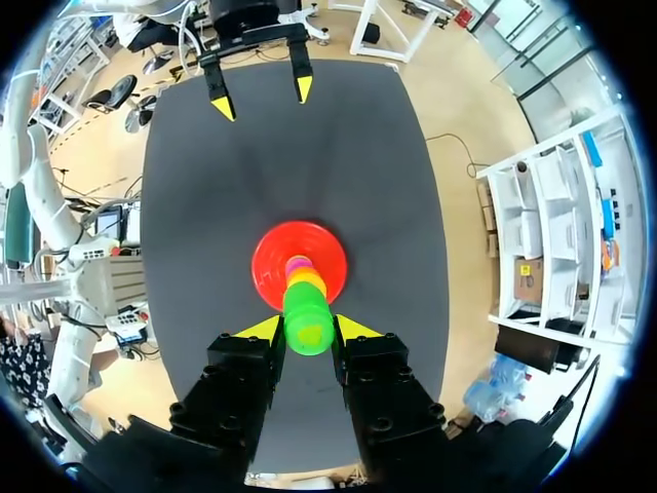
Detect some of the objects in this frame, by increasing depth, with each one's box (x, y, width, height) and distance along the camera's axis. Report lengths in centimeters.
- red plate: [252, 221, 95, 90], 37.9 cm
- cardboard box: [488, 233, 11, 25], 116.0 cm
- cardboard box: [481, 206, 15, 25], 116.6 cm
- cardboard box: [477, 182, 15, 25], 118.4 cm

